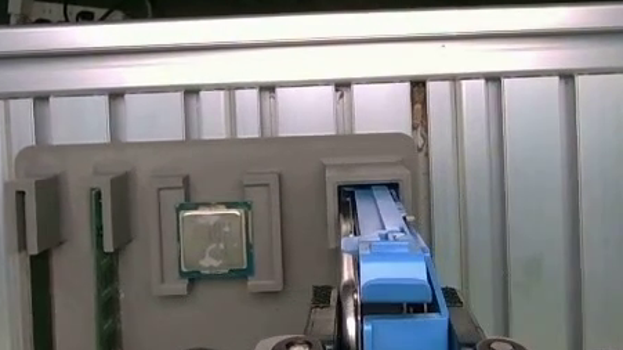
| the processor chip seen at (213,230) real width | 35 millimeters |
| the processor chip seen at (213,230) observed depth | 267 millimeters |
